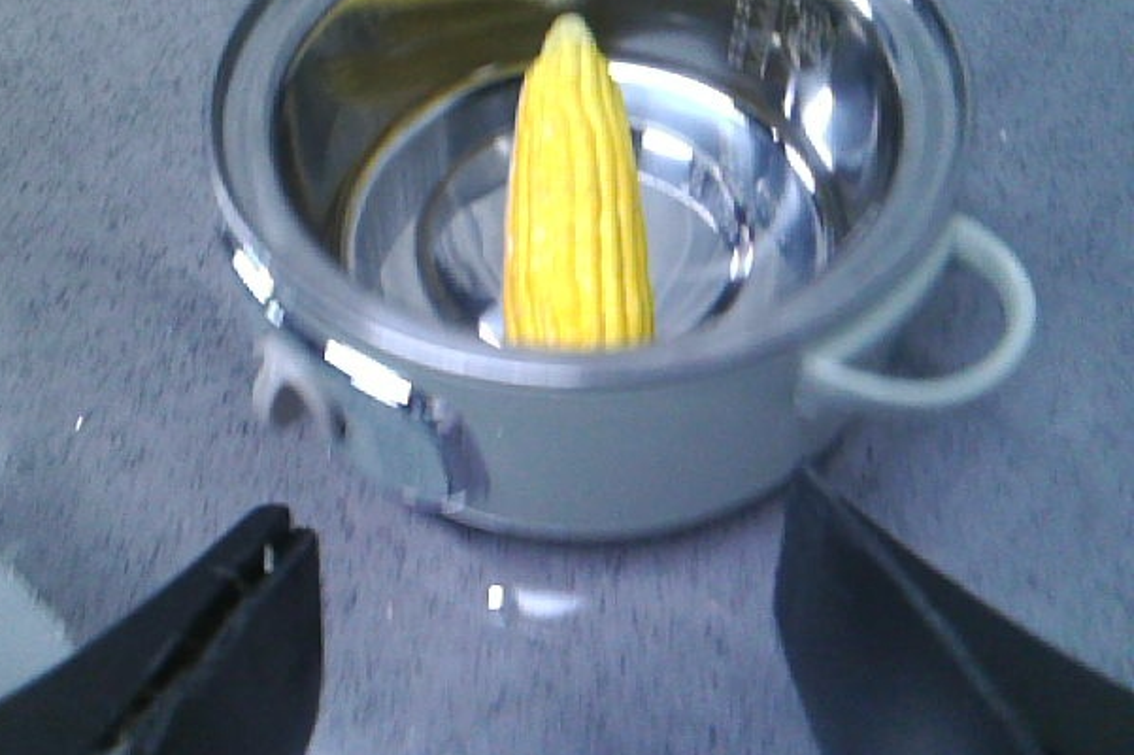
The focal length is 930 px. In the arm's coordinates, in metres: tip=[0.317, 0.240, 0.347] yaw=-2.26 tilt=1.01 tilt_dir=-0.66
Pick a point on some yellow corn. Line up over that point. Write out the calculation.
Yellow corn: pixel (578, 289)
Spot straight below the gripper: below the picture
Gap right in the picture ≈ 0.006 m
Gap up in the picture ≈ 0.141 m
Picture right, in the arm's axes = (cos(yaw), sin(yaw)) = (cos(-2.26), sin(-2.26)) = (-0.636, -0.772)
Picture up, in the arm's axes = (-sin(yaw), cos(yaw)) = (0.772, -0.636)
Move = gap right × picture right + gap up × picture up = 0.006 × (-0.636, -0.772) + 0.141 × (0.772, -0.636) = (0.105, -0.094) m
Target = tip + move = (0.317, 0.240) + (0.105, -0.094) = (0.422, 0.146) m
Distance to move = √(0.105² + (-0.094)²) = 0.141 m
Lined up before the move (within 0.02 m)? 0.141 ≥ 0.02, so no
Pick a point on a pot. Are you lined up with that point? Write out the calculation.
Pot: pixel (783, 53)
Spot straight below the gripper: below the picture
Gap right in the picture ≈ 0.089 m
Gap up in the picture ≈ 0.248 m
Picture right, in the arm's axes = (cos(yaw), sin(yaw)) = (cos(-2.26), sin(-2.26)) = (-0.636, -0.772)
Picture up, in the arm's axes = (-sin(yaw), cos(yaw)) = (0.772, -0.636)
Move = gap right × picture right + gap up × picture up = 0.089 × (-0.636, -0.772) + 0.248 × (0.772, -0.636) = (0.135, -0.226) m
Target = tip + move = (0.317, 0.240) + (0.135, -0.226) = (0.452, 0.014) m
Distance to move = √(0.135² + (-0.226)²) = 0.263 m
Lined up (within 0.02 m)? 0.263 ≥ 0.02, so no
